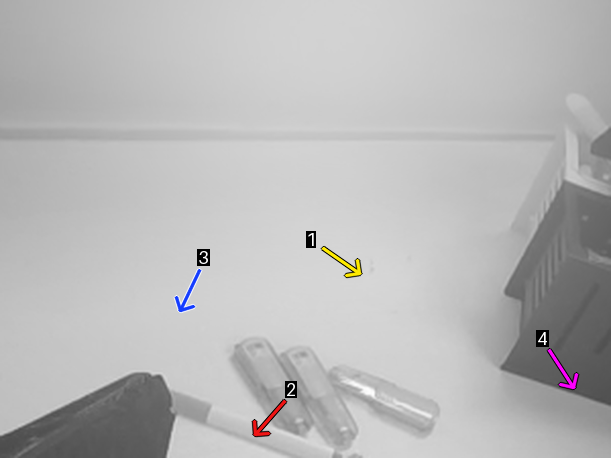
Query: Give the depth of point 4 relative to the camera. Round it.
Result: Its depth is about 0.63 metres.
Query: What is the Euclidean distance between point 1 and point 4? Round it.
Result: It comes to 0.21 metres.
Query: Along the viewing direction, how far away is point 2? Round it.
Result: Roughly 0.53 metres from the viewpoint.
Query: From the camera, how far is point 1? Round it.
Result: I'd say 0.69 metres.
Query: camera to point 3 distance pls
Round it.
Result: It's roughly 0.60 metres from the lens.
